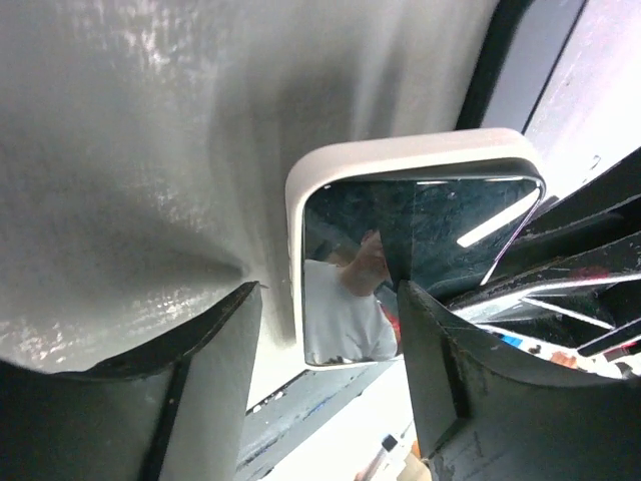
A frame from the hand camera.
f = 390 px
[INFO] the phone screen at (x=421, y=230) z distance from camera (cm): 12.0
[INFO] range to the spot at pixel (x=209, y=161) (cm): 10.8
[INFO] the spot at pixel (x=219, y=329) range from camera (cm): 9.7
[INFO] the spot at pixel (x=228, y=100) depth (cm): 10.1
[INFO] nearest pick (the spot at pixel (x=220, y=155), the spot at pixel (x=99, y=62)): spot at pixel (x=99, y=62)
